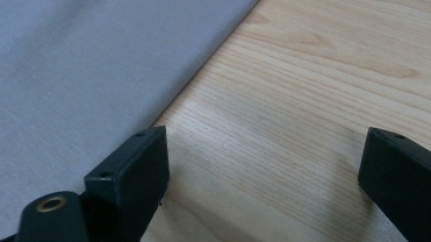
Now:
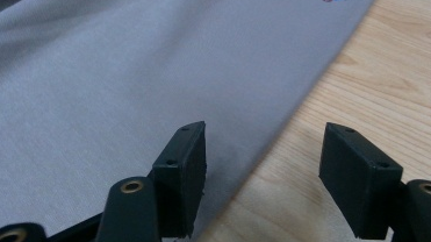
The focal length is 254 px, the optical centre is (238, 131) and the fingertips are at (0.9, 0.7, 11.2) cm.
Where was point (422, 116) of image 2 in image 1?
[329, 70]
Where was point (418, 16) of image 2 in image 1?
out of view
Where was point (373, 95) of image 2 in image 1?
[281, 53]
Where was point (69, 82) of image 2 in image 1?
out of view
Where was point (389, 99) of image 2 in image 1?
[298, 55]
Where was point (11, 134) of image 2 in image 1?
out of view
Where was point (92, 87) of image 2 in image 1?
out of view
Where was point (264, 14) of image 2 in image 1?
out of view
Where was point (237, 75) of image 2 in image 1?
[137, 44]
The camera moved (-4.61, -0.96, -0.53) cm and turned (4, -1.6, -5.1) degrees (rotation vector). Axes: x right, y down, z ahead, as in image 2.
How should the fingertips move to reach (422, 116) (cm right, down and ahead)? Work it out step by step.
In image 1: (329, 70)
Lens distortion: small
Corrected for the turn = (329, 70) rotated by (-4, 1.6, 5.1) degrees = (340, 96)
Disparity in x = 340 - 422 = -82 px
Pixels from centre = 340 - 238 = 102 px
Depth = (focal length · move right - pixels from centre · move ahead) / disparity = (254 · (-4.61) - 102 · (-0.53)) / (-82) = (-1170.94 - (-54.06)) / (-82) = -1116.88 / (-82) = 13.6 cm
Right of the camera = (x - centre x) · depth / focal length = (422 - 238) · 13.6 / 254 = 9.9 cm
Down from the camera = (y - centre y) · depth / focal length = (116 - 131) · 13.6 / 254 = -0.8 cm
Offset = (right, down, depth) - fingertips = (9.9, -0.8, 13.6) - (0.9, 0.7, 11.2) = (9.0, -1.5, 2.4) cm
Is that point where the fingertips would close? no
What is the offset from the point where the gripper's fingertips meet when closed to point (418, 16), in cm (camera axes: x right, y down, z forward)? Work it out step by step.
In image 1: out of view, so can't triangulate
Depth by eye ≈ 18.2 cm
Right of the camera ≈ 13.1 cm
Down from the camera ≈ -8.3 cm
Offset = (right, down, depth) - fingertips = (13.1, -8.3, 18.2) - (0.9, 0.7, 11.2) = (12.2, -9.0, 7.0) cm
Is that point where the fingertips would close? no
